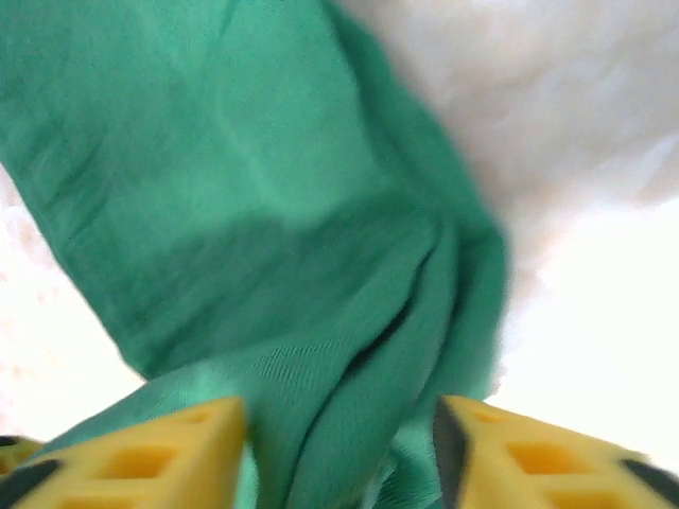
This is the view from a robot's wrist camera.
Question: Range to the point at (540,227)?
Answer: 6.0 inches.

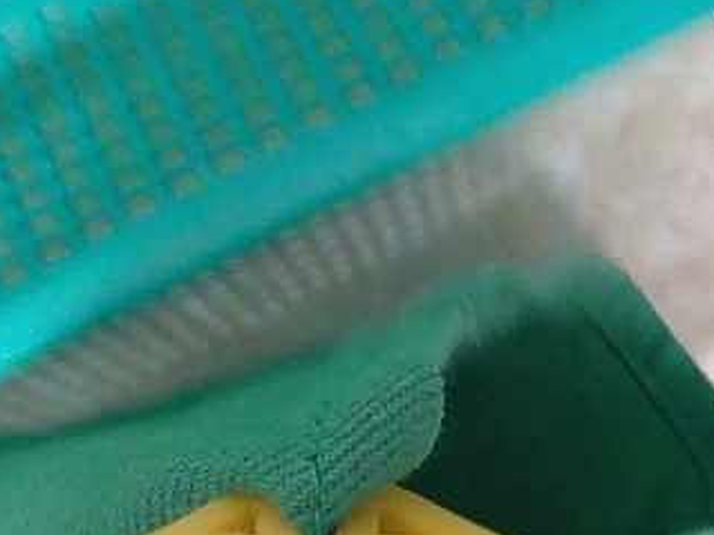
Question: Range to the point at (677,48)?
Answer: 10.5 inches.

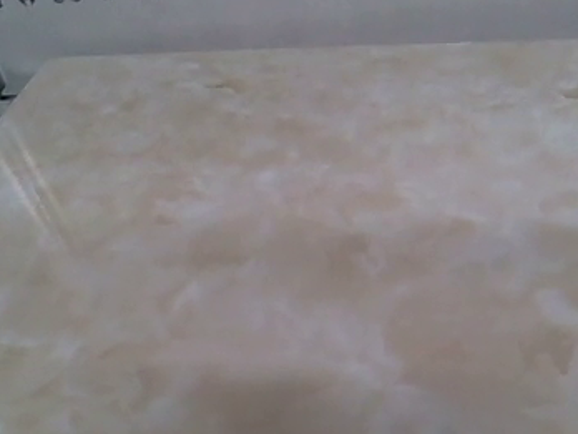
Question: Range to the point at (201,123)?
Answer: 15.5 inches.

